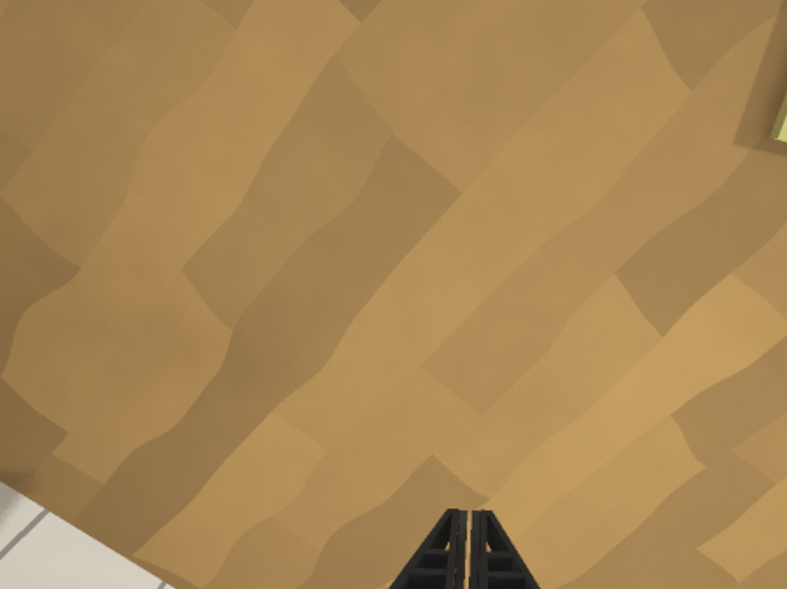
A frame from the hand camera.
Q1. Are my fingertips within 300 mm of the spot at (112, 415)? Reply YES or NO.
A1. YES.

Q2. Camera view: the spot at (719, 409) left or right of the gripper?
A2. right

